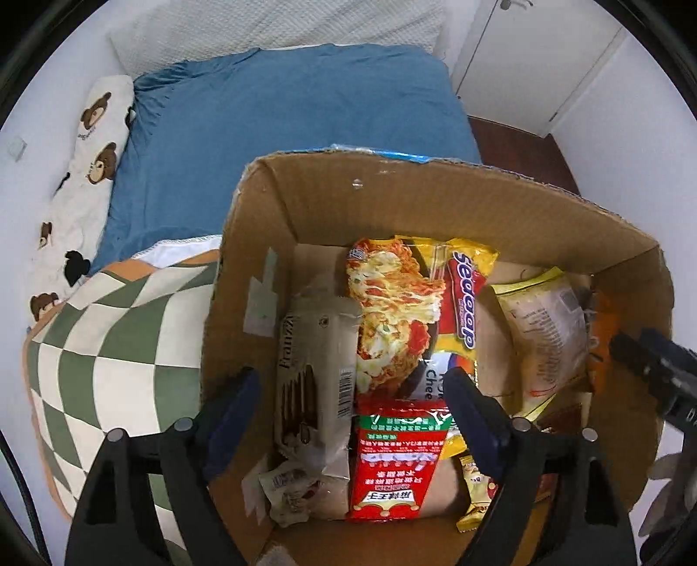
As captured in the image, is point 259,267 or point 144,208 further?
point 144,208

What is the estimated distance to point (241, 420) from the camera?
0.280ft

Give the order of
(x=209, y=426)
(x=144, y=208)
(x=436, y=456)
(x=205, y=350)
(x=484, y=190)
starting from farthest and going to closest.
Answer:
(x=144, y=208) > (x=436, y=456) > (x=484, y=190) > (x=205, y=350) > (x=209, y=426)

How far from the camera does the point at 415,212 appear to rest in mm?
149

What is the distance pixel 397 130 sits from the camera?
66.7cm

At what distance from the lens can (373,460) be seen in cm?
14.9

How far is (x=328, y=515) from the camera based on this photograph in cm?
16.8

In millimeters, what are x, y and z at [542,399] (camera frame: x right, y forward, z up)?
(153, 163, -83)

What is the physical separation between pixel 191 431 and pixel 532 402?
22.7 cm

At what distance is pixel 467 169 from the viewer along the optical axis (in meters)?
0.11

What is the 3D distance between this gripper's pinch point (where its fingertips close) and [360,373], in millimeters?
31

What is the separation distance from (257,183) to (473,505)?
0.872ft

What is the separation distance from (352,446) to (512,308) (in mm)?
146

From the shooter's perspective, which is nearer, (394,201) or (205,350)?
(205,350)

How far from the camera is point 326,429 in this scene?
13.4 cm

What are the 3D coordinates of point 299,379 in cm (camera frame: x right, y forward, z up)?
(-3.2, 15.5, -5.1)

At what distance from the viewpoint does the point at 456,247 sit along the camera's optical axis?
0.577 ft

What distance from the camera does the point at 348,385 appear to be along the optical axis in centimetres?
14.7

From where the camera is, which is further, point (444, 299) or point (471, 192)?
point (444, 299)

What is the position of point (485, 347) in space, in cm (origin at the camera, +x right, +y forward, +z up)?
(10.9, 19.8, -4.3)

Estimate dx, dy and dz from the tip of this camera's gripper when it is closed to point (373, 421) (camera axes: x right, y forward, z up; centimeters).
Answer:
(1.2, 1.5, -4.0)

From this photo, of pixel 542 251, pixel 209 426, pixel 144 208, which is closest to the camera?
pixel 209 426

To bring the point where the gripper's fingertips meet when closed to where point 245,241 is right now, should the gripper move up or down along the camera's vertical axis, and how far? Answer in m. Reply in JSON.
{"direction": "up", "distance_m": 0.061}

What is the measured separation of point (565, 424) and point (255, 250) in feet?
0.97

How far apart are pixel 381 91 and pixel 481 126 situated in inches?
40.96

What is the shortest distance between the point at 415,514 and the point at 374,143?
2.550 ft

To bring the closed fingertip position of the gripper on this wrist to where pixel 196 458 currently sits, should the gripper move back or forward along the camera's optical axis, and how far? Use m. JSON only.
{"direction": "back", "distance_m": 0.072}
